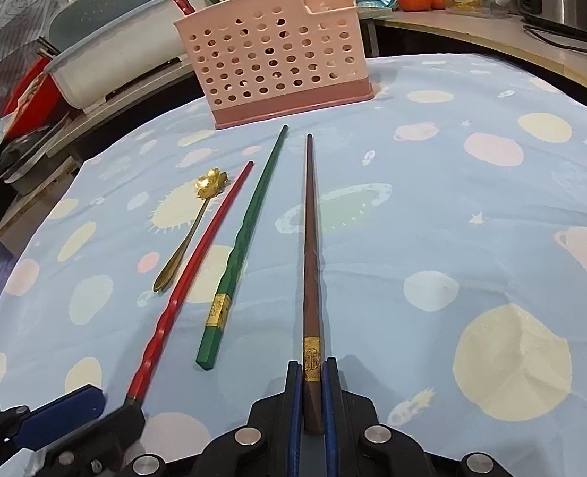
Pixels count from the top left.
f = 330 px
- distance from the basket seen at 274,56 to the brown chopstick seen at 310,252? Use metres. A rough figure will do.
- They're about 0.24m apart.
- Give me the range from the camera to the basket seen at 274,56. Use metres. A rough figure will do.
- 0.31m from the camera.
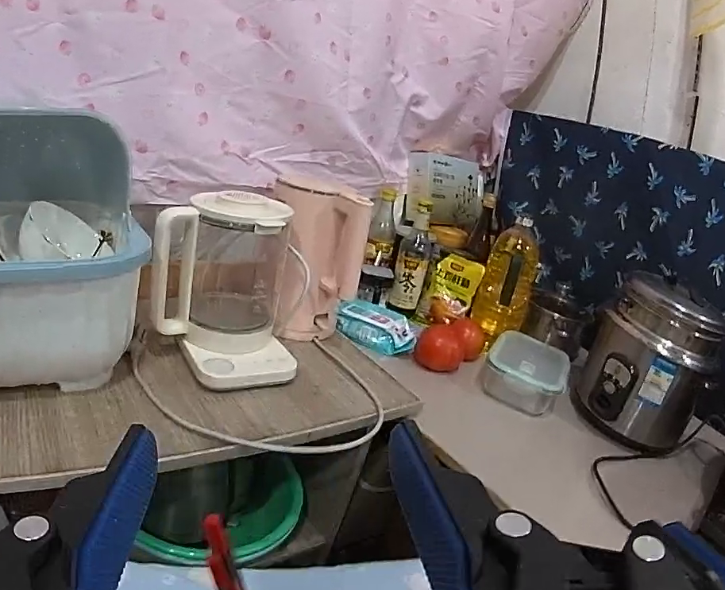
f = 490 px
- distance from the pink kettle seen at 322,263 to the point at 291,25? Use metres. A rough figure will do.
- They're about 0.41m apart.
- Give me the range from the camera to the point at 611,243. Use metres. A rough figure will do.
- 1.03m from the camera.
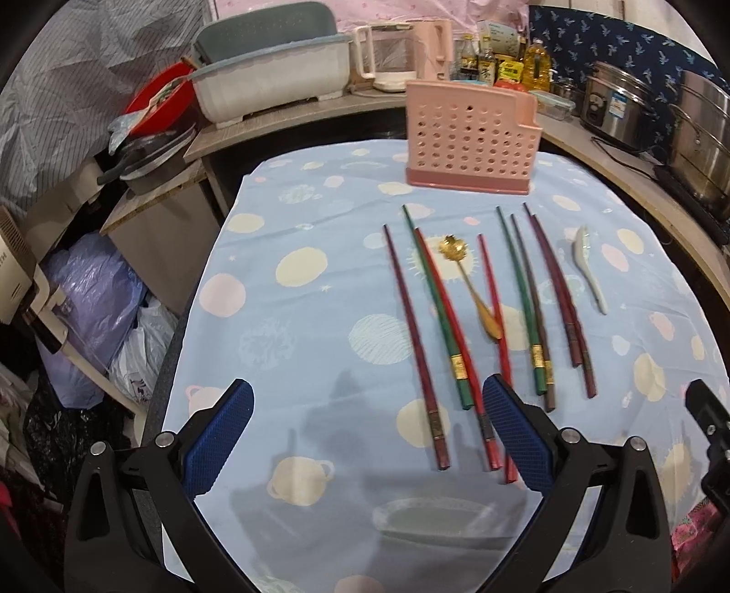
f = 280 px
- distance from the chopsticks seen at 454,329 to the pink holder seen at 472,139? Use metres. A rough figure will do.
- They're about 0.25m apart.
- Give me the range from the camera to the point at 275,422. Use metres. A rough figure will do.
- 0.17m from the camera.
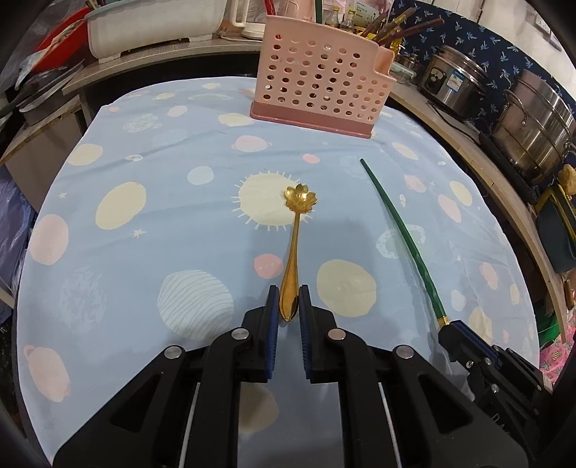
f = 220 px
- distance from the blue planet-print cloth seen at 162,223 to the point at 462,166? Use metres. A rough figure will do.
- They're about 0.59m apart.
- Give me the range from the camera to the blue planet-print cloth seen at 162,223. Use metres. A rough figure will do.
- 0.15m from the camera.
